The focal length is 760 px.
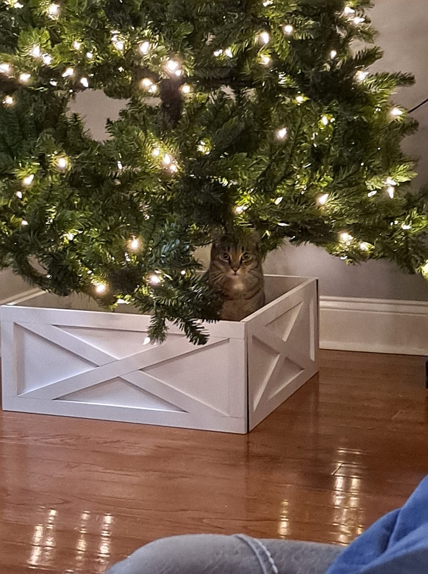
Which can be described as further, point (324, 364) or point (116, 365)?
point (324, 364)

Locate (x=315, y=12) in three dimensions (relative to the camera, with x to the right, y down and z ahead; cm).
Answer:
(28, -75, 210)

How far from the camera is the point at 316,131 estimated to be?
77.4 inches

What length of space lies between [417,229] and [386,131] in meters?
0.29

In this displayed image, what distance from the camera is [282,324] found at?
2457mm

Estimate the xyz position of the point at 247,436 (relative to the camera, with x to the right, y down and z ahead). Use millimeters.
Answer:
(95, 423, 2154)

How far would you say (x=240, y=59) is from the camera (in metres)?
2.07

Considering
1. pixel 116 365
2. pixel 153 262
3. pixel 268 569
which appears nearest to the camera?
pixel 268 569

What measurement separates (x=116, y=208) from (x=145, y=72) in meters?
0.40

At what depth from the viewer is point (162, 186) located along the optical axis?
202 centimetres

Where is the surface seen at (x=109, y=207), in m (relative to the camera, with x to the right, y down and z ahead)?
(-0.27, -0.21, 2.01)

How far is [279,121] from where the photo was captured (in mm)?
1979

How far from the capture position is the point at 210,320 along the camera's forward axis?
6.40 feet

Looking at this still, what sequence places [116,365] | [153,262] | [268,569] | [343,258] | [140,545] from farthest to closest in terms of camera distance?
[343,258]
[116,365]
[153,262]
[140,545]
[268,569]

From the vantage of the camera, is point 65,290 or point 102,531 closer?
point 102,531

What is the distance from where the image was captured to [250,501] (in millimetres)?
1768

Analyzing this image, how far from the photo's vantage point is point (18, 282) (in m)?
3.17

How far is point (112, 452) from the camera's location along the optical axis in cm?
205

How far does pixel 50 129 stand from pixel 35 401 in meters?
0.86

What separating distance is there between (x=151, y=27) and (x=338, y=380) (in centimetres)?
137

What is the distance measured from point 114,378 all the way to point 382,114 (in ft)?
3.56

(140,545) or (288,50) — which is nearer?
(140,545)

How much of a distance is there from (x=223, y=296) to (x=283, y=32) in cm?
77
